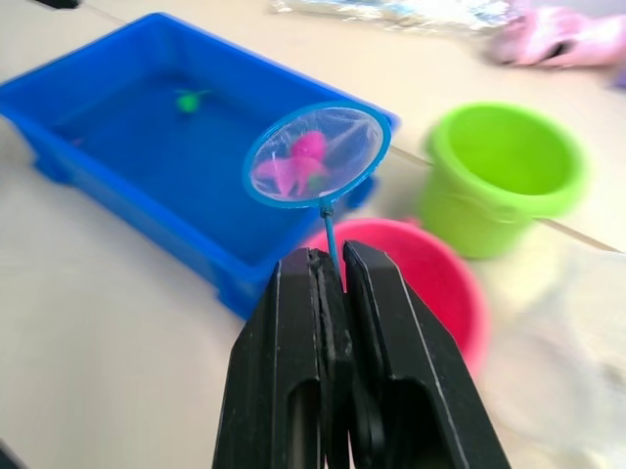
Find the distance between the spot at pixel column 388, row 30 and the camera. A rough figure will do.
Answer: Seen from the camera, the spot at pixel column 388, row 30 lies at a depth of 0.56 m.
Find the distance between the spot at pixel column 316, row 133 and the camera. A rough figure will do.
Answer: Seen from the camera, the spot at pixel column 316, row 133 lies at a depth of 0.19 m.
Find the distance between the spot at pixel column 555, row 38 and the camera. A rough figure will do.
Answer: Seen from the camera, the spot at pixel column 555, row 38 lies at a depth of 0.50 m.
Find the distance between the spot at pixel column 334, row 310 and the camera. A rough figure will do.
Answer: Seen from the camera, the spot at pixel column 334, row 310 lies at a depth of 0.07 m.
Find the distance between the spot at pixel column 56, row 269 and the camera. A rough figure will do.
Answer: Seen from the camera, the spot at pixel column 56, row 269 lies at a depth of 0.32 m.
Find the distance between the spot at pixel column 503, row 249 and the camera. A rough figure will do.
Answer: Seen from the camera, the spot at pixel column 503, row 249 lies at a depth of 0.31 m.
